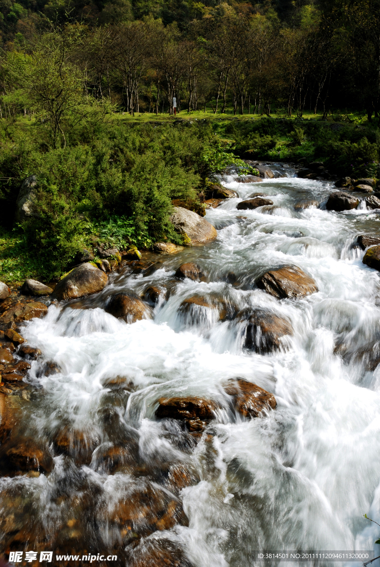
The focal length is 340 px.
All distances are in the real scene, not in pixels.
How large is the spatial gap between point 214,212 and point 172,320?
7456mm

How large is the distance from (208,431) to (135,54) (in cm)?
5191

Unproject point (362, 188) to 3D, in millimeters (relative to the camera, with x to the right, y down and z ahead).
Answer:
(8054, -4441, 15648)

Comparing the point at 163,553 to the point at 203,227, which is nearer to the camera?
the point at 163,553

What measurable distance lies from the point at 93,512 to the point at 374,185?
17.3m

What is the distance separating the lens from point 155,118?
141 feet

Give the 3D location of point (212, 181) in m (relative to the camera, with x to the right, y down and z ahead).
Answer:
(1.11, -4.99, 16.34)

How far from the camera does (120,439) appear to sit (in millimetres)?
5094

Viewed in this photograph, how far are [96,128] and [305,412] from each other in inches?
651

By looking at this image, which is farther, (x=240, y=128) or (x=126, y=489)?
(x=240, y=128)

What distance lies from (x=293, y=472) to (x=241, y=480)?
76 centimetres

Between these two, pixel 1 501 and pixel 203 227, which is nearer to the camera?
pixel 1 501

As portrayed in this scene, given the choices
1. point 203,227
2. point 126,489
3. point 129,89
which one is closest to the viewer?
point 126,489

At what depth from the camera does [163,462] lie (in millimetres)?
4699

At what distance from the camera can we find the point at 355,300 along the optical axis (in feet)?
26.0

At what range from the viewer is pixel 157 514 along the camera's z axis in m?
4.05

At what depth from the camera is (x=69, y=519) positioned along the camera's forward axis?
405 cm

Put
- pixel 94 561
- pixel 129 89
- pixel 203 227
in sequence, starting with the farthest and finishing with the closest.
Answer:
pixel 129 89 → pixel 203 227 → pixel 94 561

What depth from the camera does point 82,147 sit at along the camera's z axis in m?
13.7

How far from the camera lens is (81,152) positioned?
499 inches

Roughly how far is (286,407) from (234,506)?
188cm

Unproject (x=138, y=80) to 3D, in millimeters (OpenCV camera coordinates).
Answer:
(-8112, -32405, 53281)

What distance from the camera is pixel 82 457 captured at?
4.82 metres
